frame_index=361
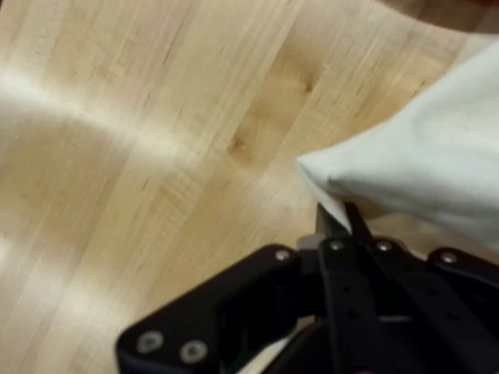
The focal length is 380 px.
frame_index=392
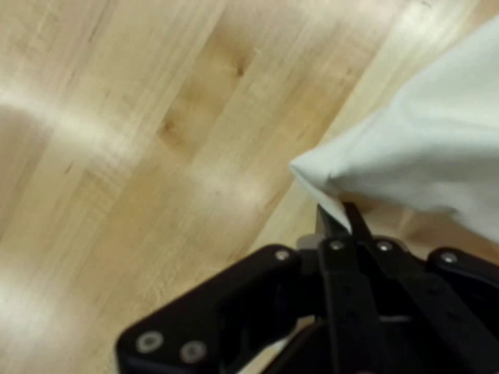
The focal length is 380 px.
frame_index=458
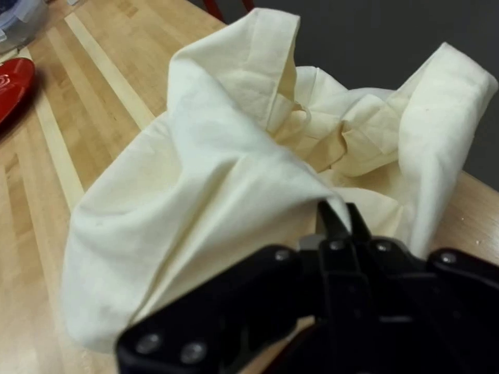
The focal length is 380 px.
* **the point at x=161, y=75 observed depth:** 24.1 in
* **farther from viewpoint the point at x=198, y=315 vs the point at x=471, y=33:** the point at x=471, y=33
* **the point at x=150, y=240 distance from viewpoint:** 7.0 in
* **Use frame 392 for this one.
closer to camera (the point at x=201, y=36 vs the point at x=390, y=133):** the point at x=390, y=133
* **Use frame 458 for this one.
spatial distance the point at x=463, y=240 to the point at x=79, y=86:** 25.9 in
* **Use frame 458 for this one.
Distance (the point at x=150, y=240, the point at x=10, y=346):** 13.8 in
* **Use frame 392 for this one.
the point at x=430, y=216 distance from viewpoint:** 7.2 in
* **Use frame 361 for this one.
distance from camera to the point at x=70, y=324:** 10.6 in
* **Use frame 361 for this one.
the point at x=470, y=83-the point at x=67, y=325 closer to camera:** the point at x=470, y=83
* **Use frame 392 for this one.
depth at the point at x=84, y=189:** 9.1 in
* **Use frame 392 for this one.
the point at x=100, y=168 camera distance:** 8.9 in
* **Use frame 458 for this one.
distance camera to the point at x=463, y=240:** 11.3 in
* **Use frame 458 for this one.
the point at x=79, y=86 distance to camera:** 27.4 in
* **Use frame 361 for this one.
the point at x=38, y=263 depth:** 10.7 in
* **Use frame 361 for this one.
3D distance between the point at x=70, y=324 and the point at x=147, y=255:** 3.2 in
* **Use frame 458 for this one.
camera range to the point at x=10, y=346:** 16.5 in
